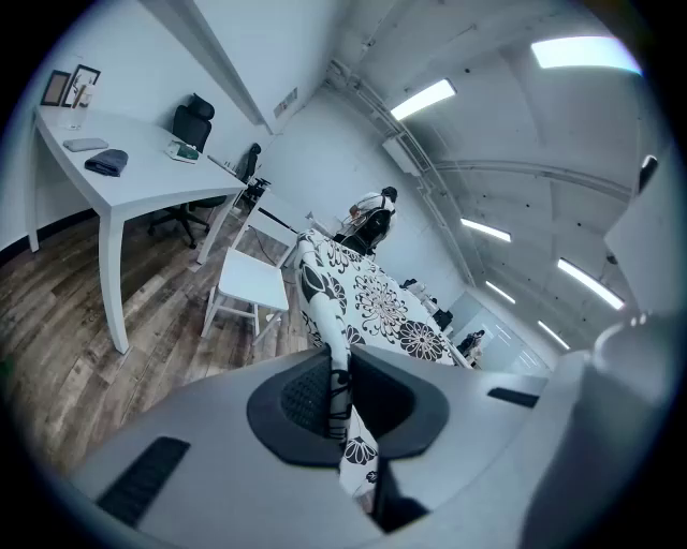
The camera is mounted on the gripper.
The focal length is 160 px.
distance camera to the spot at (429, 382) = 2.3in
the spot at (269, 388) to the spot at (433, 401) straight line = 2.6in
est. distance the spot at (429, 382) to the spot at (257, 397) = 2.9in
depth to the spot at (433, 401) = 1.9in
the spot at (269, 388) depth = 2.3in
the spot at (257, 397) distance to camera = 2.0in
